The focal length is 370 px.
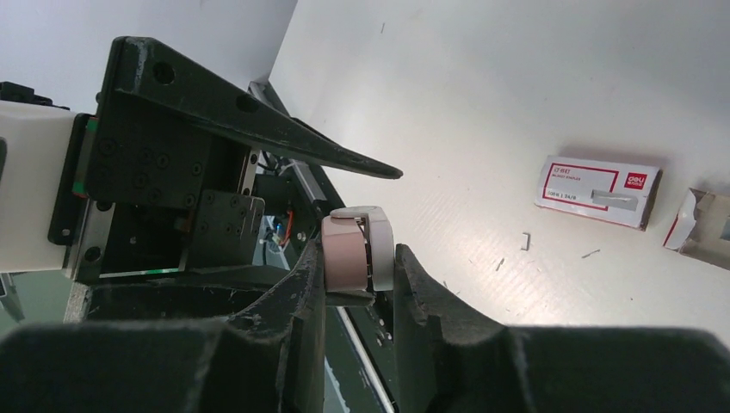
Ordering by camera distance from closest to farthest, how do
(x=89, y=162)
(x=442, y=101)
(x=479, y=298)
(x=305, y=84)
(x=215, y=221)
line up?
(x=89, y=162)
(x=215, y=221)
(x=479, y=298)
(x=442, y=101)
(x=305, y=84)

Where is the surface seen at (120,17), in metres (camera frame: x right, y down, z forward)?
(-0.396, -0.303, 0.585)

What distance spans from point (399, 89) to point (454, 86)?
0.078 metres

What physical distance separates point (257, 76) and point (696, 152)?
72.1 cm

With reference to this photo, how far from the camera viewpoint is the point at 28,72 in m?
0.579

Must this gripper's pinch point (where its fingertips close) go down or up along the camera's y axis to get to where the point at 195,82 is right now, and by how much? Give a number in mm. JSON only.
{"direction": "up", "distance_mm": 64}

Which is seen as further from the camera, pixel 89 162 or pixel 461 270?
pixel 461 270

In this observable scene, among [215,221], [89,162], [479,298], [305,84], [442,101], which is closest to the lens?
[89,162]

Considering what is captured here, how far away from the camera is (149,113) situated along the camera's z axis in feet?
0.463

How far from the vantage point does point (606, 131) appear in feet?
0.813

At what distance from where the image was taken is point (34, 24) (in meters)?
0.546

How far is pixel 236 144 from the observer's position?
0.655 feet

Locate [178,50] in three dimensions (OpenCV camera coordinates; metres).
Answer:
(-0.337, -0.278, 0.651)

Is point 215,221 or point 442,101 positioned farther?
point 442,101

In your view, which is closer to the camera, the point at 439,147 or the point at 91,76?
the point at 439,147

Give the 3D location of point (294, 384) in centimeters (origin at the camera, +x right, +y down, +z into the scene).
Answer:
(-1.2, 2.9, 6.0)

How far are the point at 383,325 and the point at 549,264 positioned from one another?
0.198m

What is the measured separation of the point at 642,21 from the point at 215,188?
0.281 m

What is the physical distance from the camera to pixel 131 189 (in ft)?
0.467

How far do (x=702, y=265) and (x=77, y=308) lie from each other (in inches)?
11.82

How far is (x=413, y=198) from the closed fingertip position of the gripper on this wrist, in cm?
24.2

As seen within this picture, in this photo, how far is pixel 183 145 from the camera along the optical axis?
15.9 centimetres

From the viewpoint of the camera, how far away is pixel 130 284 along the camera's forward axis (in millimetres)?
136

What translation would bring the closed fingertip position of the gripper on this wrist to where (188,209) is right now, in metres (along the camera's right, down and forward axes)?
(-0.083, -0.016, 0.023)

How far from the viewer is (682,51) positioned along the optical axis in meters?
0.220

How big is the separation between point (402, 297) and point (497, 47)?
0.948 feet

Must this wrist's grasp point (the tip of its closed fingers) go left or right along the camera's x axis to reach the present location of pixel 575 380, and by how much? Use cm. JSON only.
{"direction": "right", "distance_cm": 1.9}
